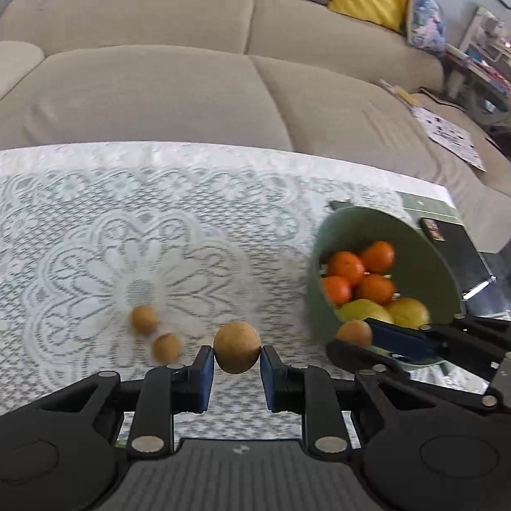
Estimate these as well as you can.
Would you say the small brown round fruit at pixel (237, 342) is wider than 9.8 millimetres? Write 1 for yes and 0 for no. Answer: 1
How far from the camera would you say the small brown round fruit at pixel (237, 342) is? No need to be exact. Don't use digits. Answer: one hundred forty-six millimetres
What's the distance between the green bowl at pixel (421, 274) and the orange at pixel (376, 257)? No need to be exact. Don't use digits. Answer: seventy-one millimetres
